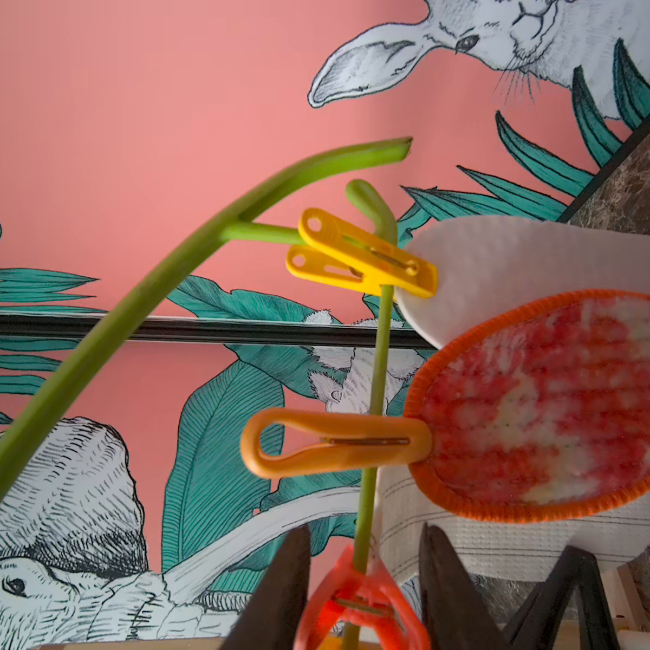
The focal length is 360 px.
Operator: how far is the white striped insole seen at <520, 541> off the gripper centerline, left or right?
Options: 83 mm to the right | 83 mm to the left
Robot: 83 mm to the right
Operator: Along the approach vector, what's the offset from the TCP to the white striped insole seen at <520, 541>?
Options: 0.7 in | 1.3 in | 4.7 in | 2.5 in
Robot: 2.5 in
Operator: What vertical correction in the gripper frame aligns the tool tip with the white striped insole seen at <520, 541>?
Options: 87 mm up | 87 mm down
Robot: 87 mm down
